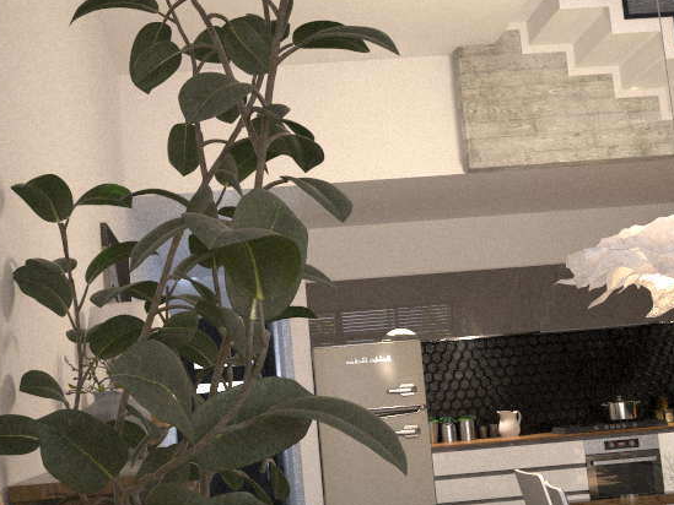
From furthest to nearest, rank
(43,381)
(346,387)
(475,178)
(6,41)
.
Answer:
(346,387) → (475,178) → (6,41) → (43,381)

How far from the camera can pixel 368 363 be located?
8220 millimetres

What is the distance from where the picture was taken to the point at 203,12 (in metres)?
2.00

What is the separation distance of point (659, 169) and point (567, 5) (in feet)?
6.11

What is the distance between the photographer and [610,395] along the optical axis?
909 cm

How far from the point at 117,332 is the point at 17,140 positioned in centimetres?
78

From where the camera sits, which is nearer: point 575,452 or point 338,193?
point 338,193

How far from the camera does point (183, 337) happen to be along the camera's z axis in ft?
7.68

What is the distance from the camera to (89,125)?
5.16 metres

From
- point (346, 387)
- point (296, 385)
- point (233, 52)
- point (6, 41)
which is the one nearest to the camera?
point (296, 385)

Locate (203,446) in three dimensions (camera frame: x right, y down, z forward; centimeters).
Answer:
(-19, 27, 150)

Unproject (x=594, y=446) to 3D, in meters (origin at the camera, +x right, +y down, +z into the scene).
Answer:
(1.98, 1.49, 8.41)

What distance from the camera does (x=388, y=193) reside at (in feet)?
25.4

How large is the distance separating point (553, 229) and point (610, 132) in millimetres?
2099

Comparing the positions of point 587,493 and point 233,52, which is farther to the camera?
point 587,493

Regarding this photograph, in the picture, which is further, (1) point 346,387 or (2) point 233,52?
(1) point 346,387

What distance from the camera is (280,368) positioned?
10644 mm

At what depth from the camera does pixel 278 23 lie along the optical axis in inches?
72.3

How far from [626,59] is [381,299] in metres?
2.70

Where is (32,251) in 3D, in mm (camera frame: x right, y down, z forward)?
(-934, -2, 3300)

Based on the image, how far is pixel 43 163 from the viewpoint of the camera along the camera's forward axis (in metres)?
3.66

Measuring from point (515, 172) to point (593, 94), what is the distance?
71cm

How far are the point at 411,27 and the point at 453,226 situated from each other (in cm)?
272
